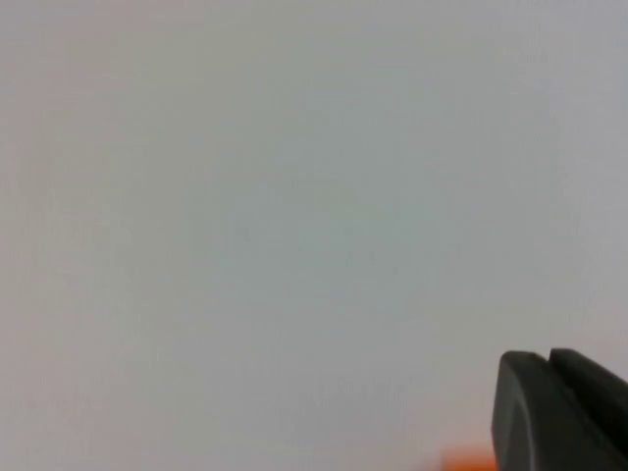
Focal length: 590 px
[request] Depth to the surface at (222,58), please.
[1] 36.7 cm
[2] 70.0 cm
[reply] [1] 36.7 cm
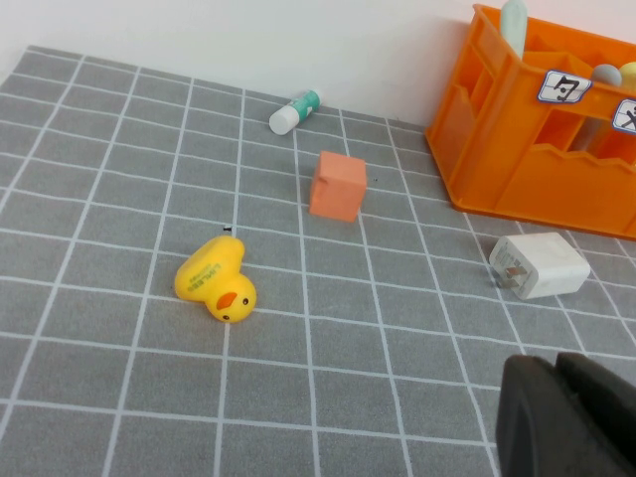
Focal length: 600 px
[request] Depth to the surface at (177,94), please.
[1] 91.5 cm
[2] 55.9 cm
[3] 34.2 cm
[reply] [2] 55.9 cm
